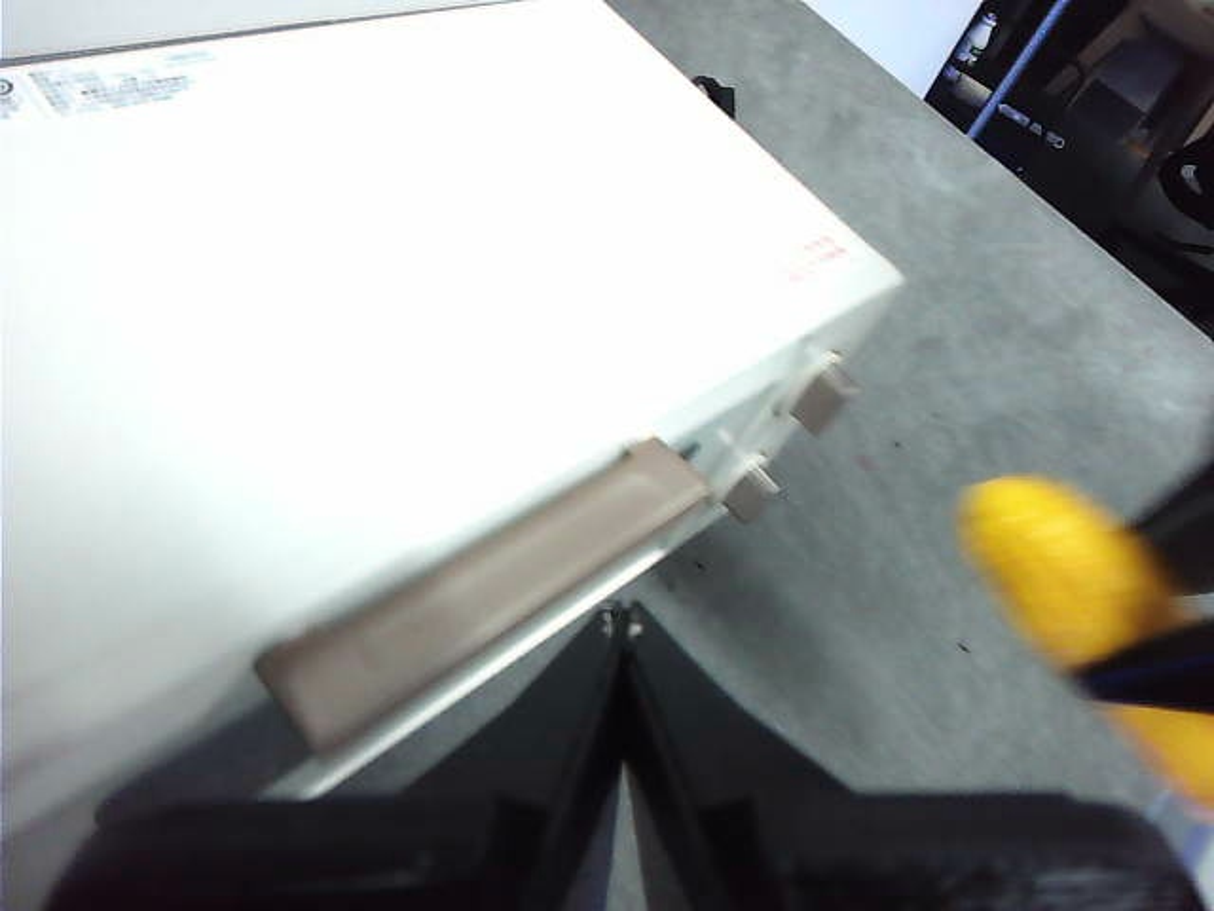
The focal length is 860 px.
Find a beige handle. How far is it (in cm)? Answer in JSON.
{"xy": [348, 672], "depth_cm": 20.1}
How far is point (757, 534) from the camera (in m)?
0.515
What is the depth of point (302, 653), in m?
0.201
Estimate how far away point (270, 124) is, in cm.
29.3
